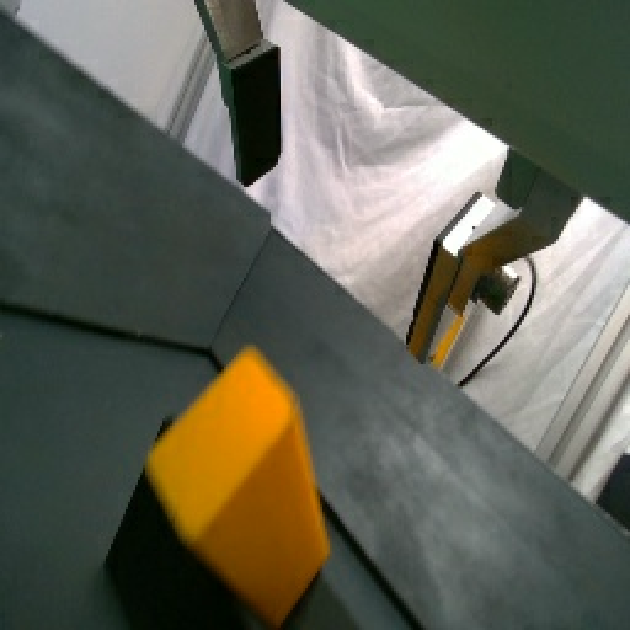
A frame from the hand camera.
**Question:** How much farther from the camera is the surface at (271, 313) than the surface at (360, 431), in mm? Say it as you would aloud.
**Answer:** one hundred six millimetres

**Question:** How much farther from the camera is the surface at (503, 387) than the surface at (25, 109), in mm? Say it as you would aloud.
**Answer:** one hundred eighty-four millimetres

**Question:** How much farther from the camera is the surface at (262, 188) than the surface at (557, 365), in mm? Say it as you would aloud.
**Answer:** three hundred twenty-seven millimetres

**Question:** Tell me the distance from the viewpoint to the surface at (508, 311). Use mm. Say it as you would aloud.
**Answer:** five hundred fifty-eight millimetres

